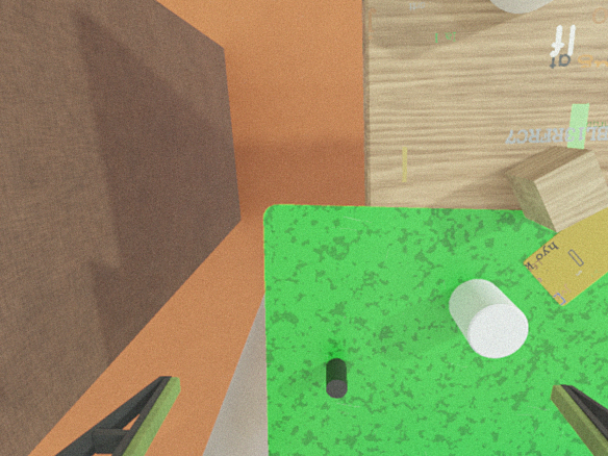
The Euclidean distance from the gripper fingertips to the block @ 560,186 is two hundred two millimetres.
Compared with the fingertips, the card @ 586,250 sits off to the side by one hundred ninety millimetres right.
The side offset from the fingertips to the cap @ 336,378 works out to seven millimetres left.
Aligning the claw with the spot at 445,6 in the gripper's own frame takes sixty-six millimetres right and one hundred forty-three millimetres up.
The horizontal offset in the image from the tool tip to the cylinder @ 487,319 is ninety-eight millimetres right.
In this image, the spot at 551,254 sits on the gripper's right.
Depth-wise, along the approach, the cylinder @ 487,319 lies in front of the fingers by one hundred forty-one millimetres.
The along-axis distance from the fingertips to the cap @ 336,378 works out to one hundred fifty-six millimetres.
